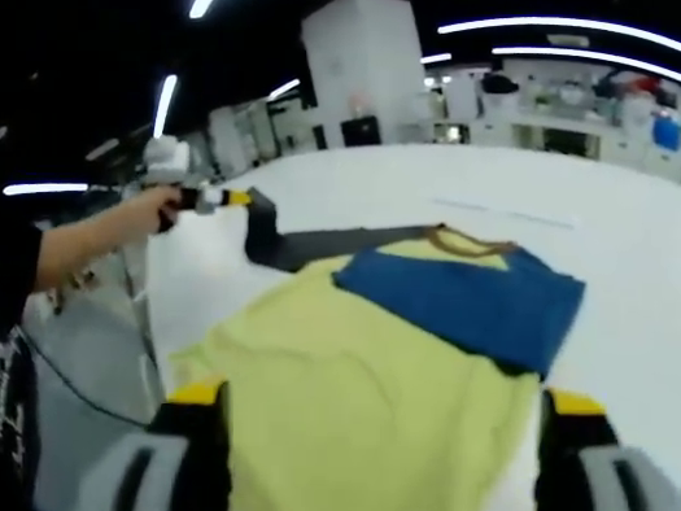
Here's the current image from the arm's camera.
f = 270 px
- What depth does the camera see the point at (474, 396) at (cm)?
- 17.3 cm
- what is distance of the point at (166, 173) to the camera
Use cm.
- 32.1 cm
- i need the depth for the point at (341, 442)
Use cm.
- 17.4 cm
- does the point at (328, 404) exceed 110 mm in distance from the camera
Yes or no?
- yes
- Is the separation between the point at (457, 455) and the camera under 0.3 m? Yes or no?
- yes
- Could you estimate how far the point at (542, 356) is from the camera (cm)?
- 16.5 cm
